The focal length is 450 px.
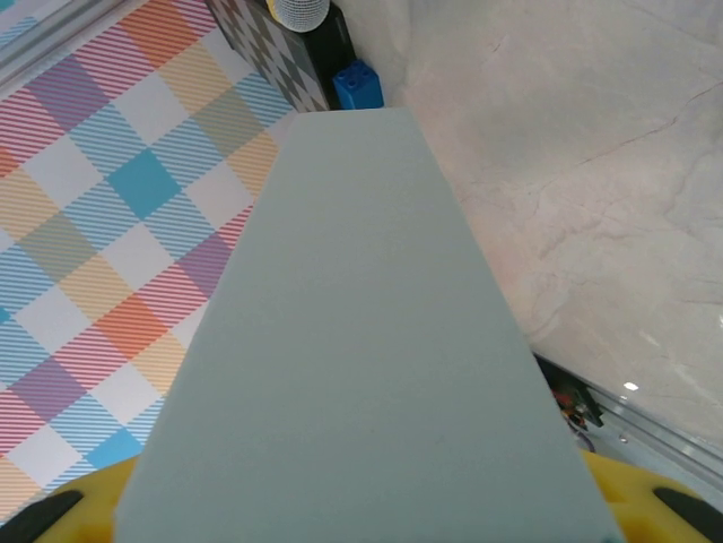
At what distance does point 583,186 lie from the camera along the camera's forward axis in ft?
0.858

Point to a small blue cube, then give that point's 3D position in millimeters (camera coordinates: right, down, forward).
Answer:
(356, 85), at (0, -171, 403)

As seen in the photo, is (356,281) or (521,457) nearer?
(521,457)

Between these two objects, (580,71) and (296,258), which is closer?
(296,258)

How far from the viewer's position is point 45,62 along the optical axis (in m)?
0.682

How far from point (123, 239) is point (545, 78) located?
2.332 feet

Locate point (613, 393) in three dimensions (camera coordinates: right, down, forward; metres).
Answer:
(0.251, 0.117, 0.428)

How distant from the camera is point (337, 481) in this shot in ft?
0.178

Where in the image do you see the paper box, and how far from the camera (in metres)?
(362, 362), 0.068 metres

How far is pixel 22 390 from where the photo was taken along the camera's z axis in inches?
29.37

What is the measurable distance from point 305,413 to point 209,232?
2.481 feet

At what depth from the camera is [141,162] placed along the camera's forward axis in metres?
0.733

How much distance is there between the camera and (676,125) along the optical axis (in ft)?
0.604

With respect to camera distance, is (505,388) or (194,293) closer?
(505,388)

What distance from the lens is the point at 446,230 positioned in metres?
0.096

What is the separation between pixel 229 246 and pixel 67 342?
12.49 inches

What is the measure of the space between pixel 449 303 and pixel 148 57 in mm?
811

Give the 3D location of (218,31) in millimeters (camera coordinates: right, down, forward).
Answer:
(-228, -400, 729)

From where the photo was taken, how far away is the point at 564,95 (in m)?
0.227
